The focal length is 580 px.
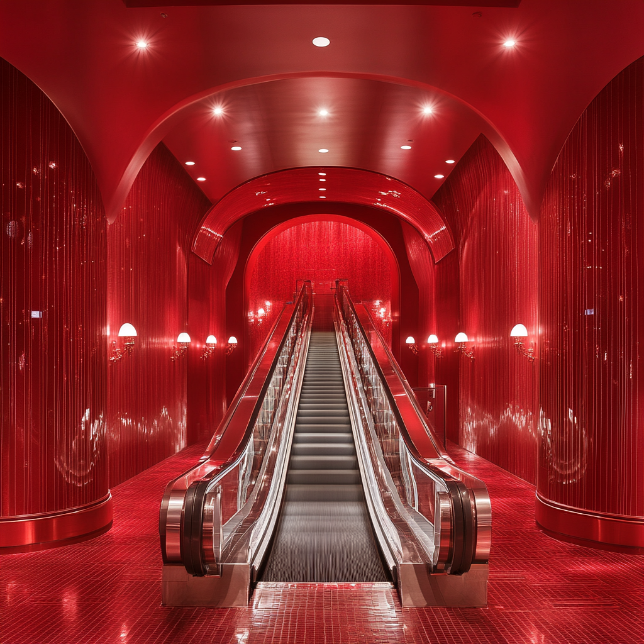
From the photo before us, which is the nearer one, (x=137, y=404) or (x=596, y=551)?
(x=596, y=551)

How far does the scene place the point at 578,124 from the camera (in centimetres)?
573

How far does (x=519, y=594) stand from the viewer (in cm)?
427

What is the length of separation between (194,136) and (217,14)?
412 centimetres

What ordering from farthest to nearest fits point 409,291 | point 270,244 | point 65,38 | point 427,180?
point 270,244
point 409,291
point 427,180
point 65,38

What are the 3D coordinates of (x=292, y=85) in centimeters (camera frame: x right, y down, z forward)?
(-38, -302, 743)

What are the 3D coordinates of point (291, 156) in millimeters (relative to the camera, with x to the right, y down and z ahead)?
(-559, -3040, 10641)

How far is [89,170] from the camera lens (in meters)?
6.00

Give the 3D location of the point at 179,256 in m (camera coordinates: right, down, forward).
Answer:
(-2.82, -1.29, 11.48)

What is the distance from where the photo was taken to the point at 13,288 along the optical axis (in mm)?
5477

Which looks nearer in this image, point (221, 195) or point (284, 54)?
point (284, 54)

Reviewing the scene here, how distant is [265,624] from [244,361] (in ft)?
44.0

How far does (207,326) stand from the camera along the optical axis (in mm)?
14055

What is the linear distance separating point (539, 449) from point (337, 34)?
470cm

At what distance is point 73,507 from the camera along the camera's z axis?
18.5ft

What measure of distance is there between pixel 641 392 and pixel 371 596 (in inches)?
123

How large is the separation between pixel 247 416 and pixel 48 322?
2.12 m

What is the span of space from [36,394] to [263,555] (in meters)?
2.62

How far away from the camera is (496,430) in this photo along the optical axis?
376 inches

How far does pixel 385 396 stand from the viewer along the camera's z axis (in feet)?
22.5

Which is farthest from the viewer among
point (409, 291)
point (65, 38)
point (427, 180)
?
point (409, 291)

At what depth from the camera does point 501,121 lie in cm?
633

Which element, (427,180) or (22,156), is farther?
(427,180)
